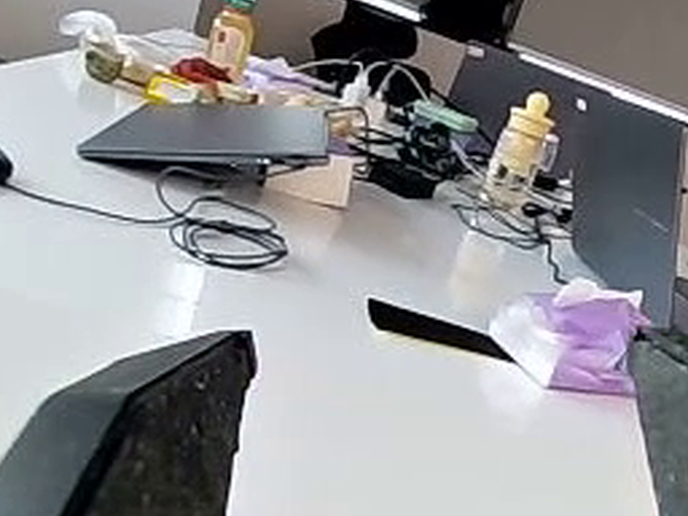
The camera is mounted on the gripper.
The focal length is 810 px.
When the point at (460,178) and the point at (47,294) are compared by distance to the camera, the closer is the point at (47,294).
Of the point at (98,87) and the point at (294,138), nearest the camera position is the point at (294,138).
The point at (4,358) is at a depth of 16.7in.
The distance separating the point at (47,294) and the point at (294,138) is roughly 16.1in.
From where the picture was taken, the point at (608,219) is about 38.7in away.
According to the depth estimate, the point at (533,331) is 25.2in from the camera.
